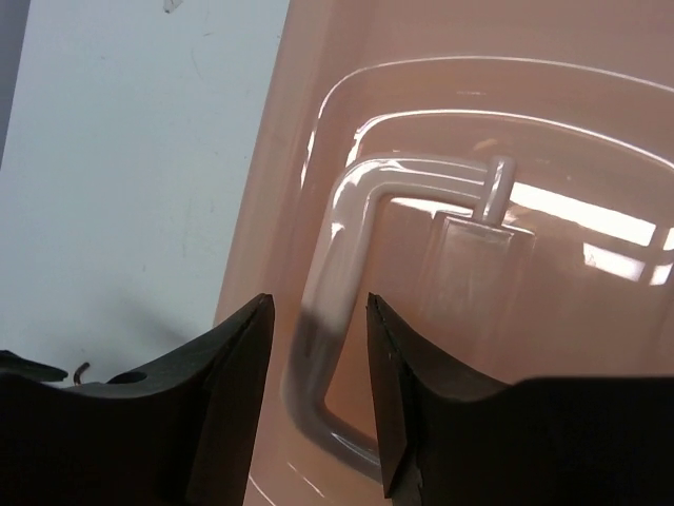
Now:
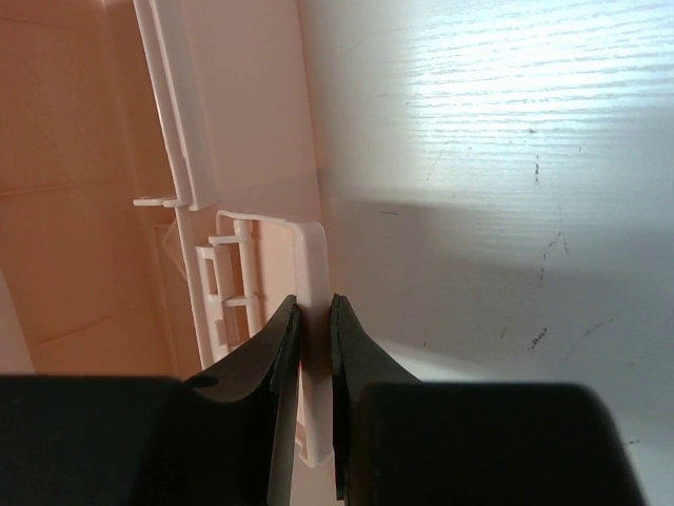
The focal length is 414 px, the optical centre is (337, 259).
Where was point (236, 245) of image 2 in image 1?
out of view
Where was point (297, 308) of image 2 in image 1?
on the gripper
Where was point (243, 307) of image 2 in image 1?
out of view
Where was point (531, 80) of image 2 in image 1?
out of view
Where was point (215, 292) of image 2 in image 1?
out of view
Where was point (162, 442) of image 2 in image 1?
on the gripper
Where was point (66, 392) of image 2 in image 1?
on the gripper
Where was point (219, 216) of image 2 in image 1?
out of view
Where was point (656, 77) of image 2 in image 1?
out of view
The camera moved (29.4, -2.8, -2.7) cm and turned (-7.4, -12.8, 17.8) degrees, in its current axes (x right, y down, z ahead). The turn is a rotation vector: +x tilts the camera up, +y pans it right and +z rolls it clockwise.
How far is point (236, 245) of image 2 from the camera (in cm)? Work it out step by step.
Same point in image 1: out of view, so can't triangulate
Estimated depth ~ 15.1 cm
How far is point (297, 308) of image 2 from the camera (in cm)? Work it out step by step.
Same point in image 1: it moves with the camera, so can't triangulate
Estimated depth ~ 13.2 cm
